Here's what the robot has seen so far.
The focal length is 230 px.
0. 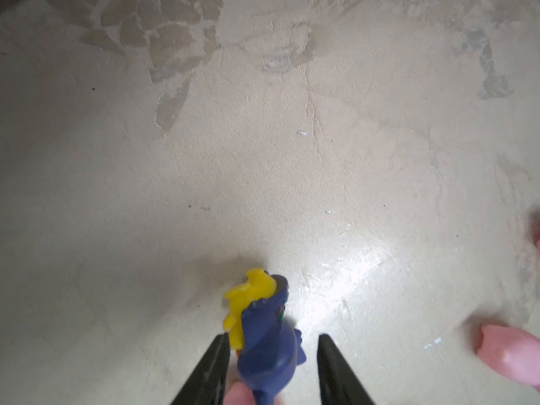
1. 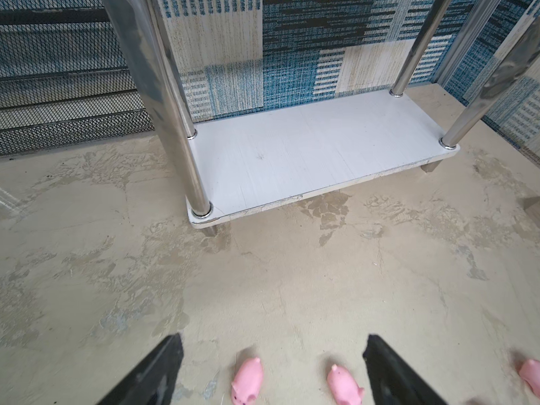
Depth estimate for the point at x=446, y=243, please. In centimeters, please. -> Close to 38.7 cm.
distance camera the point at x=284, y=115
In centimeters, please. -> It's about 44.9 cm away.
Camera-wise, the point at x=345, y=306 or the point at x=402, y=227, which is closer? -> Going with the point at x=345, y=306.
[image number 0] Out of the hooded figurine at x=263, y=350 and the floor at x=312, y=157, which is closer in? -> The hooded figurine is the nearer one.
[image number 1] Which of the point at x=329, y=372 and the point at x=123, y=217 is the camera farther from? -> The point at x=123, y=217, I'd say.
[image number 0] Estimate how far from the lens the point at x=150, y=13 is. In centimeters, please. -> The depth is 14.0 cm.
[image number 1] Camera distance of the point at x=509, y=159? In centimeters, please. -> Depth: 49.7 cm.
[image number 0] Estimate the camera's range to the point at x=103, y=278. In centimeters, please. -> About 13.5 cm from the camera.
